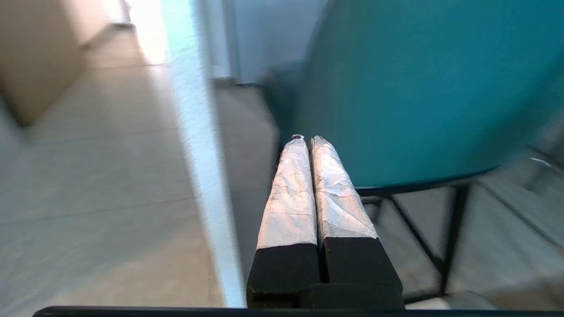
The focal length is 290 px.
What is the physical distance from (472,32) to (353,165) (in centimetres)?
18.3

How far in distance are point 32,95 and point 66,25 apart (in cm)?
78.4

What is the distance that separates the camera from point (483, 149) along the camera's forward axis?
37.6 centimetres

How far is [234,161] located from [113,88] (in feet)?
4.420

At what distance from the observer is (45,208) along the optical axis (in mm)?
1113

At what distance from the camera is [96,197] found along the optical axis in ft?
3.828

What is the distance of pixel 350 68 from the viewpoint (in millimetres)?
276

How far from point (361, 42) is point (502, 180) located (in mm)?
1386

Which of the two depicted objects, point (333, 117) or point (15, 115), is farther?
point (15, 115)

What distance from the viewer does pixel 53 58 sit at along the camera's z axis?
189.6 centimetres

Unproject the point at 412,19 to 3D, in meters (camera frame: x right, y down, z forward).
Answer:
(0.104, -0.117, 0.229)

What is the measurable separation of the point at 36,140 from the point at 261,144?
121.8 centimetres

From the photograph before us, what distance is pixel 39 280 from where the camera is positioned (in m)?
0.865

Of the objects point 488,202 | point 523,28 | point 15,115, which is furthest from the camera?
point 15,115

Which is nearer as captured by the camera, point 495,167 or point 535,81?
point 535,81

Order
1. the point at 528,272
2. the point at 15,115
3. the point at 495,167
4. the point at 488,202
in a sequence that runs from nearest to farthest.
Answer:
the point at 495,167, the point at 528,272, the point at 488,202, the point at 15,115

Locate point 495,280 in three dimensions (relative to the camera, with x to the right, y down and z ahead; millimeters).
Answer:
(661, 364, 881)

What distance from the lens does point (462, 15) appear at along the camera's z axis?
230 millimetres

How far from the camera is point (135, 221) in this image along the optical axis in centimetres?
106.4

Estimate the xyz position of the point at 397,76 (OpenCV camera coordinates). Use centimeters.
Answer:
(10.8, -8.3, 27.1)

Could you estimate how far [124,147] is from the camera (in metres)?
1.464

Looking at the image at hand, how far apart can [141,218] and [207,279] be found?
0.395 m
